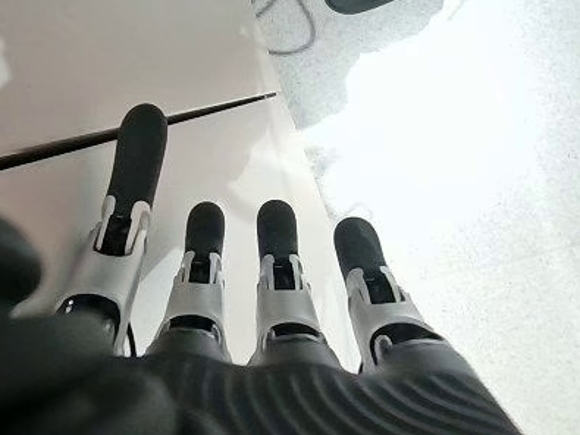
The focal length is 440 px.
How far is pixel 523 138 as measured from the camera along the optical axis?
58.0cm

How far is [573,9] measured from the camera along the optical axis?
0.54 meters

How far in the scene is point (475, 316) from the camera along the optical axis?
0.64m

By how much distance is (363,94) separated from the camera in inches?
22.86

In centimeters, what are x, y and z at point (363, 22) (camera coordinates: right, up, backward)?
(8.5, 23.3, -55.6)

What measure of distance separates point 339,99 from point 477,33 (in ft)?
0.53

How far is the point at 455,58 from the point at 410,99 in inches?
2.49

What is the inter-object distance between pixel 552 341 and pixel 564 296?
0.06 m

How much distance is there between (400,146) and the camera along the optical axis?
1.952ft

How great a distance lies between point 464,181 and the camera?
1.967ft

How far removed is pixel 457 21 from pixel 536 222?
0.857 feet

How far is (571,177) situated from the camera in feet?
1.92

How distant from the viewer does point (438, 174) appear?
601 mm

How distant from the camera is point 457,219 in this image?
0.61 metres

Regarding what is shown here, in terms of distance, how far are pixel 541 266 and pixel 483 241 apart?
0.239 ft

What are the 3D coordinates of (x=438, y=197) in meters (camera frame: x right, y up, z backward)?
(0.185, 0.025, -0.609)

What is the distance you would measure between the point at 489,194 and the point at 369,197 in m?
0.14

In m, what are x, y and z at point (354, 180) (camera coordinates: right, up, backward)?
(0.083, 0.050, -0.611)
